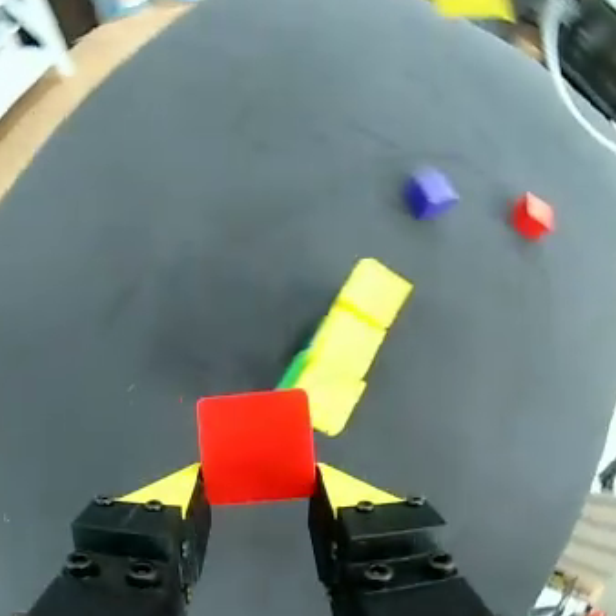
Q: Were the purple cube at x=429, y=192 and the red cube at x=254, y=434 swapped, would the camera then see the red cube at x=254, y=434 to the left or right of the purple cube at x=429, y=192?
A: right
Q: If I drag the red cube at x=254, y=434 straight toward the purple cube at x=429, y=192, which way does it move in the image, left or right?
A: right
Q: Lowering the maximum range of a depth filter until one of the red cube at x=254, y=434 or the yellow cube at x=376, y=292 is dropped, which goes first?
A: the yellow cube
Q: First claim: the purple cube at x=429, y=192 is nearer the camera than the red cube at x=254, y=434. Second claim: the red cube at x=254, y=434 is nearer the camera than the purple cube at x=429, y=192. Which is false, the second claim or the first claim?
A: the first claim
